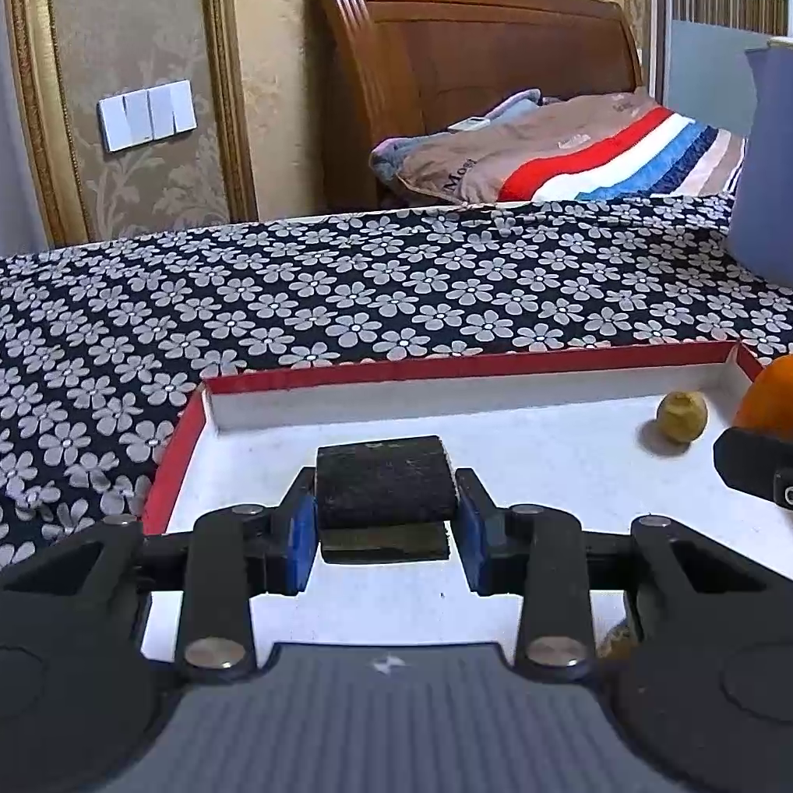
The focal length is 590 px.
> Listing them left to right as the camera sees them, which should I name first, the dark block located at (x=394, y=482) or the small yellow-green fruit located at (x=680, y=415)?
The dark block
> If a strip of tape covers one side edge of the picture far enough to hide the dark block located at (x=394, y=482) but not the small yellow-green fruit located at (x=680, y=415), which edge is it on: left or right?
Left
